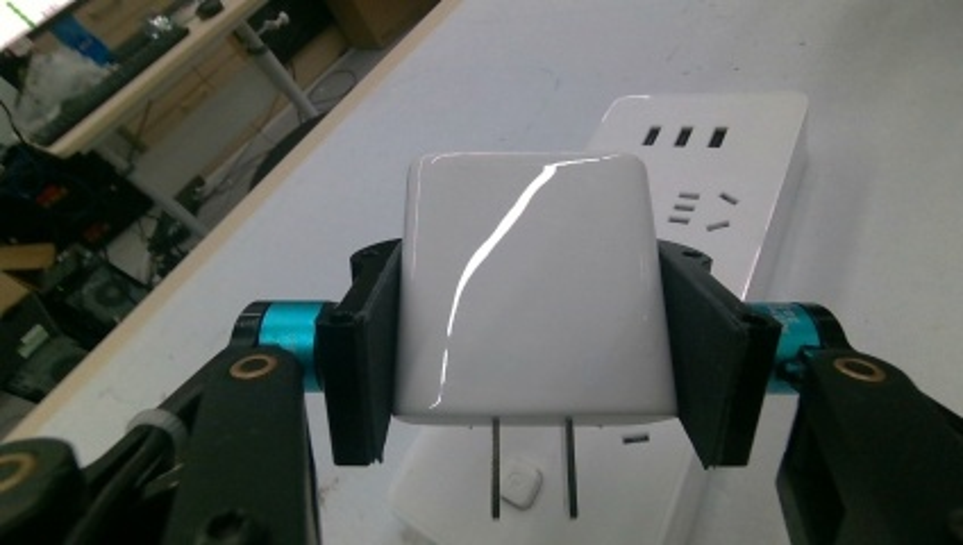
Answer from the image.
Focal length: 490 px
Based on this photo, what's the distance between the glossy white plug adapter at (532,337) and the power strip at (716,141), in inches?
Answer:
It comes to 6.3 in.
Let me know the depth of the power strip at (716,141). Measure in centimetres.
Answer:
Roughly 20.4 cm.
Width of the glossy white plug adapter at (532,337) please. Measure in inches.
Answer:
Probably around 1.9 in.
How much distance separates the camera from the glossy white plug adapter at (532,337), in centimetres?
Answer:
8.8 cm, roughly.
